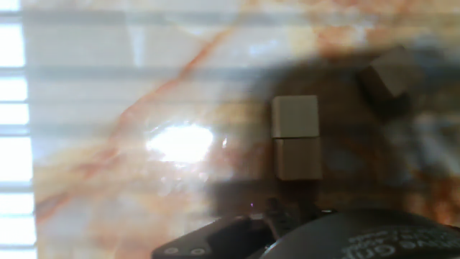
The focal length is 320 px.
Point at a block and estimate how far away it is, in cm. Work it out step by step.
Location: (295, 108)
Endpoints: (272, 116), (318, 116)
Size in pixels = 318 - 272 = 46 px
Real size: about 3.3 cm
Depth = focal length * real size / size in pixels = 320 * 3.3 / 46 = 23.0 cm
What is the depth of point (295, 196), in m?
0.264
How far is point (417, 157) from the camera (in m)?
0.268
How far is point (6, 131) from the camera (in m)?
0.255
